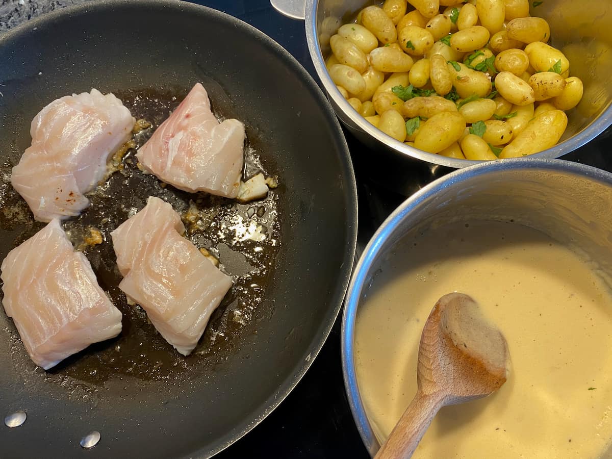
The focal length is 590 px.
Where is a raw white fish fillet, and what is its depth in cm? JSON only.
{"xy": [168, 275], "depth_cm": 40.6}
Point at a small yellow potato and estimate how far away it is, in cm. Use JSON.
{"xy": [537, 134], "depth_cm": 37.2}
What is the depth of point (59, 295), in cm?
40.0
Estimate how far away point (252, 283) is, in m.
0.419
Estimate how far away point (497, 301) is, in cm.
36.1
